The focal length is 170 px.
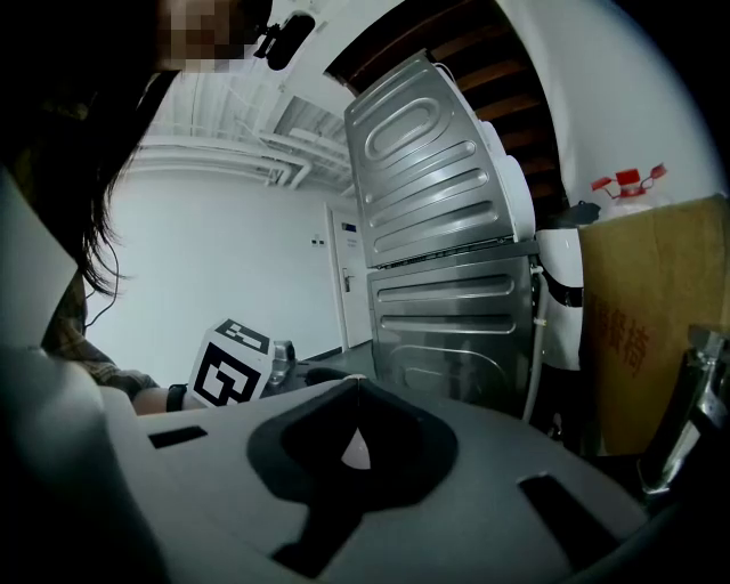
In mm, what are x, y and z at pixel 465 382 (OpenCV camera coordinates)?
(280, 243, 400)

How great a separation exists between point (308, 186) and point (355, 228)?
876 millimetres

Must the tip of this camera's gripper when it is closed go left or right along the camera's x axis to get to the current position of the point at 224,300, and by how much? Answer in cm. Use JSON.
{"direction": "left", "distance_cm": 128.8}

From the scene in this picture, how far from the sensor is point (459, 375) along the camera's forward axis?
41.4cm

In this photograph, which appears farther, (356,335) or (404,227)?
(356,335)

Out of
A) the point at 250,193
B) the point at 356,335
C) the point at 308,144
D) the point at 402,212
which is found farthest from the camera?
the point at 356,335

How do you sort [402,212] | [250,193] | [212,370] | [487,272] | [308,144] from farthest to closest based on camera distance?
1. [250,193]
2. [308,144]
3. [402,212]
4. [487,272]
5. [212,370]

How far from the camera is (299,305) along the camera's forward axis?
186.1 cm

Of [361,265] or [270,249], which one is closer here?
[270,249]

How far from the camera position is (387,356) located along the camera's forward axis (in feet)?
1.95

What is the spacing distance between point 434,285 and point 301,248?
71.04 inches

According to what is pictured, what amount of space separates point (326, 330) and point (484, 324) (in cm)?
188.9

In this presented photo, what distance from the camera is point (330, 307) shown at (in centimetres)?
211.5

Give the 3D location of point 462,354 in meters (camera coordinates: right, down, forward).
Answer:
(0.263, 0.160, 0.407)

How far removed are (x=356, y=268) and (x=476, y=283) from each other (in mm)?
2087

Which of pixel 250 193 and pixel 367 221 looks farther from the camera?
pixel 250 193

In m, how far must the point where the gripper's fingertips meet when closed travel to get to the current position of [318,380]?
0.11

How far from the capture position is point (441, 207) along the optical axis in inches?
15.89

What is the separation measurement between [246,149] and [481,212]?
76.14 inches

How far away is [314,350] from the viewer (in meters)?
1.94

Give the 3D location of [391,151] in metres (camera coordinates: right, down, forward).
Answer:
(0.095, -0.474, 0.474)

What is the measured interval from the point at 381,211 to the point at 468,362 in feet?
1.72

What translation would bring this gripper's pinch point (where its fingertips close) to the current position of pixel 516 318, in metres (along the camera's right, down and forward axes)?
(0.349, 0.003, 0.204)

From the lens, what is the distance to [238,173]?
1.37 m

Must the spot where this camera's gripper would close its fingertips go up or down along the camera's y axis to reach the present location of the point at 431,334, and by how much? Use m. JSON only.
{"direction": "down", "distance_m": 0.065}

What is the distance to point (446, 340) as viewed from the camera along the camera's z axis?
17.25 inches

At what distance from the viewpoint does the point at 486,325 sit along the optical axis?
0.36 meters
